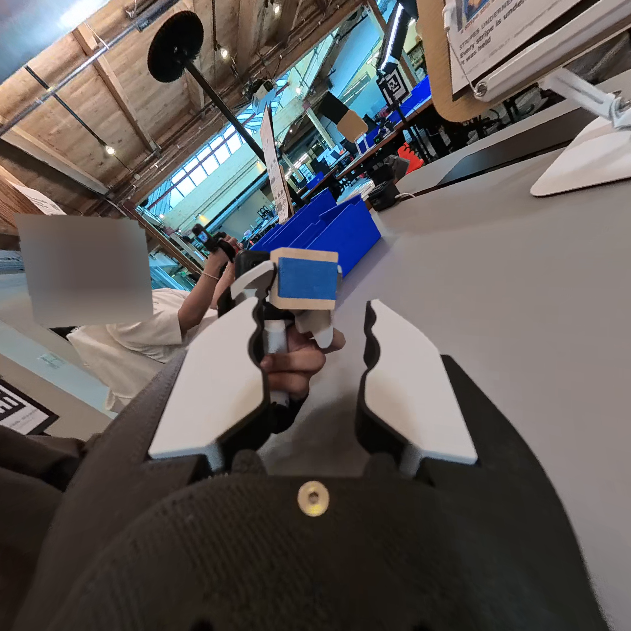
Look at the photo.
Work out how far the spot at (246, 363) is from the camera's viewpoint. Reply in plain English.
I'd estimate 8.6cm.

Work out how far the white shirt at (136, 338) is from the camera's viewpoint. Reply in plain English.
I'd estimate 91.4cm.

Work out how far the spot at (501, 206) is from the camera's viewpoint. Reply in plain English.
I'd estimate 35.3cm.

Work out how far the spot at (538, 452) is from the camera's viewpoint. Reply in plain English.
I'd estimate 15.1cm.

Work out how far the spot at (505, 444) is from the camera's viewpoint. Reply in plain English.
I'd estimate 6.5cm.

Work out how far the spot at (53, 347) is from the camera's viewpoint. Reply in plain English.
I'd estimate 364.2cm.

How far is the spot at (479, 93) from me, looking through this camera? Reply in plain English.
Around 25.9cm.

